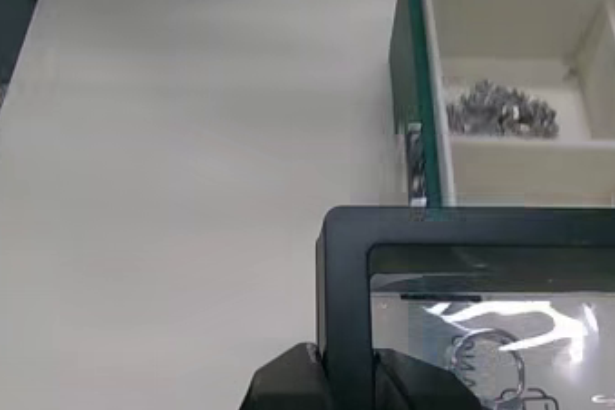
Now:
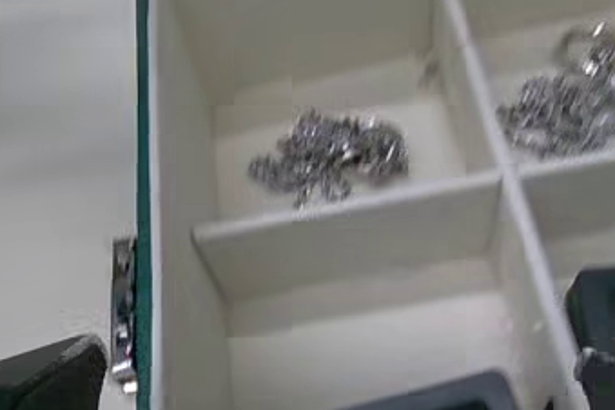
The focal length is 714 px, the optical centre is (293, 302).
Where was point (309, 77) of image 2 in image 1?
[485, 56]
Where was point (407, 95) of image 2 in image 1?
[554, 85]
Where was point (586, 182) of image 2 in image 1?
out of view
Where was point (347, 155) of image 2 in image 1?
[515, 115]
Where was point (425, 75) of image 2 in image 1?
[568, 74]
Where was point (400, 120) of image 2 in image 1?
[549, 102]
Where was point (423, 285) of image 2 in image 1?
hidden
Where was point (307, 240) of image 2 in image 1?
[504, 162]
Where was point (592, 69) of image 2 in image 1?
out of view
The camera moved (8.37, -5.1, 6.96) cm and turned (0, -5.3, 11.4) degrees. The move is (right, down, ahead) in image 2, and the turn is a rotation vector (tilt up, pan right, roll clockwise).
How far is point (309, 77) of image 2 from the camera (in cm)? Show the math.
Same point in image 1: (485, 56)
Lens distortion: small
Corrected for the turn = (485, 56) rotated by (0, 5.3, -11.4) degrees = (503, 9)
Disparity in x = 503 - 309 = 194 px
Pixels from centre = 503 - 293 = 210 px
Depth = (focal length * move right - pixels from centre * move ahead) / disparity = (714 * 8.37 - 210 * 6.96) / 194 = (5976.18 - 1461.6) / 194 = 4514.58 / 194 = 23.3 cm
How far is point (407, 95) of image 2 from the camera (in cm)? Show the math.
Same point in image 1: (554, 85)
Lens distortion: small
Corrected for the turn = (554, 85) rotated by (0, 5.3, -11.4) degrees = (580, 21)
Disparity in x = 580 - 407 = 173 px
Pixels from centre = 580 - 293 = 287 px
Depth = (focal length * move right - pixels from centre * move ahead) / disparity = (714 * 8.37 - 287 * 6.96) / 173 = (5976.18 - 1997.52) / 173 = 3978.66 / 173 = 23.0 cm
